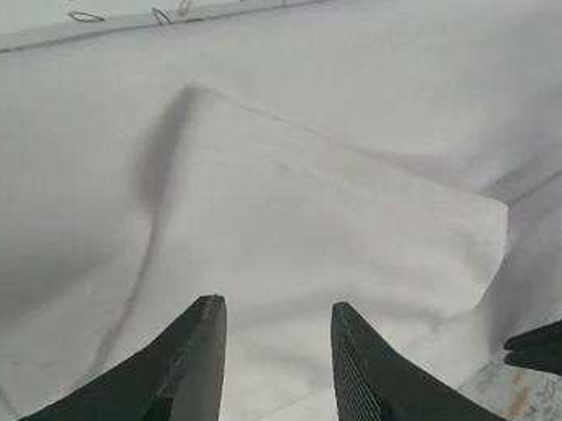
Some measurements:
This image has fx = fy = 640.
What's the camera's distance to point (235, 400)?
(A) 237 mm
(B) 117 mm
(A) 237 mm
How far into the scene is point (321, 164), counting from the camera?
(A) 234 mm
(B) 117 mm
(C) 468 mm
(A) 234 mm
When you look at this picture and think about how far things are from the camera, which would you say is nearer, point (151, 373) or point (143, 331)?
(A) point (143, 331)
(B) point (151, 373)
(B) point (151, 373)
